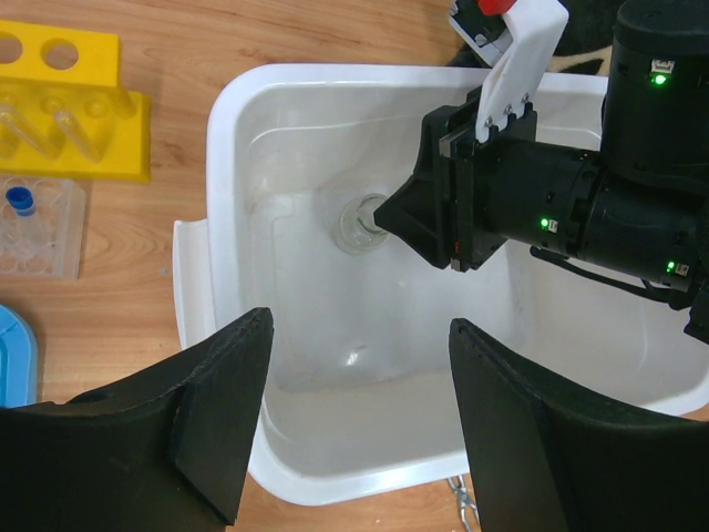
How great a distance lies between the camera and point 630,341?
0.346 m

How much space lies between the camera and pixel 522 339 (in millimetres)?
456

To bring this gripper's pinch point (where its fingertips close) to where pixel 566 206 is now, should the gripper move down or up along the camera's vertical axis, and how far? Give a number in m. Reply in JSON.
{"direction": "up", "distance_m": 0.049}

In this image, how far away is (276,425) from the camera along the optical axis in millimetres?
271

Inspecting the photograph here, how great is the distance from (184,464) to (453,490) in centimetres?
39.8

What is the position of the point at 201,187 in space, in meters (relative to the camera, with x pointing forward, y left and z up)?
(0.388, 0.144, 0.074)

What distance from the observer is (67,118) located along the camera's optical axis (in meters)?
0.286

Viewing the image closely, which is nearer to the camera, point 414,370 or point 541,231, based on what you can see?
point 541,231

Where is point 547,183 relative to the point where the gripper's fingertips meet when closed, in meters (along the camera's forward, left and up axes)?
(0.068, -0.095, 0.062)

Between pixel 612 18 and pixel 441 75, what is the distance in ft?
0.653

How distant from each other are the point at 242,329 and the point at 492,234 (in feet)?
0.615

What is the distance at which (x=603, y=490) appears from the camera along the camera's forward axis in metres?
0.058

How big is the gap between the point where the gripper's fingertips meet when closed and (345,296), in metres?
0.262

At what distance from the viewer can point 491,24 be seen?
20.1 cm

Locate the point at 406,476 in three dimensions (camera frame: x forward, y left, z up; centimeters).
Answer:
(22.4, -2.3, -10.7)

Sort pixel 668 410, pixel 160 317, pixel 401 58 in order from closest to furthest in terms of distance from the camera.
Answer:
pixel 668 410
pixel 160 317
pixel 401 58

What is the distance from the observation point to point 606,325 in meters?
0.372

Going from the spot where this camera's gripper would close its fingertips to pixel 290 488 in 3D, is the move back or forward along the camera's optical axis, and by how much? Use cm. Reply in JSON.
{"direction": "forward", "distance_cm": 5.9}

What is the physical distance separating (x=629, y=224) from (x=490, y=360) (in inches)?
5.26

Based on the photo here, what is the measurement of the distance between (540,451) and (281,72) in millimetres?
224

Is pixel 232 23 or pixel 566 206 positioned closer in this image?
pixel 566 206

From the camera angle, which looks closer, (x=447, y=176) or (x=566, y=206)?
(x=566, y=206)

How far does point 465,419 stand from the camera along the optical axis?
0.411ft

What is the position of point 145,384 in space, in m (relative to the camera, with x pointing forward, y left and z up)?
(0.083, 0.042, -0.022)

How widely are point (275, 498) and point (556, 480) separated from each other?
0.361m

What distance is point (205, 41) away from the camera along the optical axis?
1.328 ft

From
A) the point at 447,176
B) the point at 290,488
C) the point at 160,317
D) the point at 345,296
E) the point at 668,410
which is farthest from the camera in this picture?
the point at 345,296
